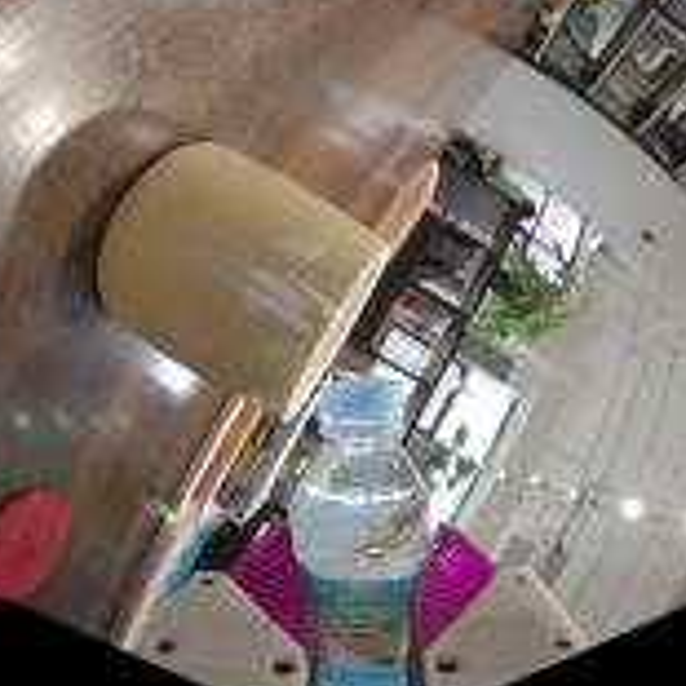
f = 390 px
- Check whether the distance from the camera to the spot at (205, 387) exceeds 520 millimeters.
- No
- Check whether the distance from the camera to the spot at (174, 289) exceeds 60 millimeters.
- Yes
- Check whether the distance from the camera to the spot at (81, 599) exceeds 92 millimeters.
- Yes
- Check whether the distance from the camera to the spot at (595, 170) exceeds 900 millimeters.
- Yes
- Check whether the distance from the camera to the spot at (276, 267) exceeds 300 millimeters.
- No
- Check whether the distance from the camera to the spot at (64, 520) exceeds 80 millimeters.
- Yes
